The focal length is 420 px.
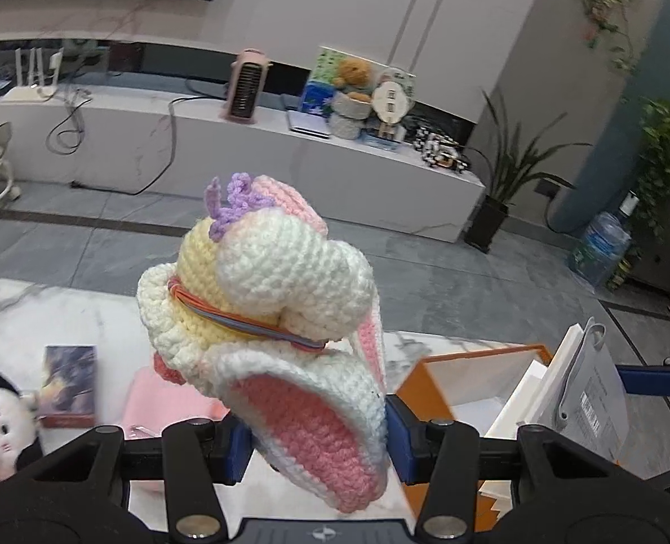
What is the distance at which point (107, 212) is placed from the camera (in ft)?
4.08

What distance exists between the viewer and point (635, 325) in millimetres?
1945

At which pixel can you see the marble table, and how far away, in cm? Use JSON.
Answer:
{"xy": [11, 311], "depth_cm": 40.0}

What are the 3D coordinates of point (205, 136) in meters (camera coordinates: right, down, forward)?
(-0.428, -0.459, 1.314)

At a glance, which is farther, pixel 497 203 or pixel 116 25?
pixel 497 203

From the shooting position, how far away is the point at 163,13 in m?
1.22

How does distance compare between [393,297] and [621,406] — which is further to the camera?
[393,297]

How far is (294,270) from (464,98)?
5.963 ft

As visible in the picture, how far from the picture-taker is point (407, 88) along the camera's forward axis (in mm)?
1547

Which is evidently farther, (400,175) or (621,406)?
(400,175)

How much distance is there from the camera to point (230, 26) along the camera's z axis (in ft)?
4.31

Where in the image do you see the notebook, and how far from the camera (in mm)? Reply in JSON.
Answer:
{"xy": [594, 379], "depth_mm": 192}

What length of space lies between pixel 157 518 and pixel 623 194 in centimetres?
277.6

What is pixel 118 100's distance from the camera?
1235 mm

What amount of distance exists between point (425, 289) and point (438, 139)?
0.63m

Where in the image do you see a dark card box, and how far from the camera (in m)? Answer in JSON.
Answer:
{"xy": [70, 384], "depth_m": 0.343}

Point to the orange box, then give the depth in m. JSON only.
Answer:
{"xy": [467, 379], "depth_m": 0.471}

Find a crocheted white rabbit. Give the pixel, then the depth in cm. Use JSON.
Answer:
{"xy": [265, 322], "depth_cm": 11.7}

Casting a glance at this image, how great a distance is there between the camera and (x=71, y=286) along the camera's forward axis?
963 mm

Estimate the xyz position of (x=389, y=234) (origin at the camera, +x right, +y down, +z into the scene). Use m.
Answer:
(0.221, -0.153, 1.694)

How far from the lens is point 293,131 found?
1417 mm

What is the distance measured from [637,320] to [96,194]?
278.3 centimetres
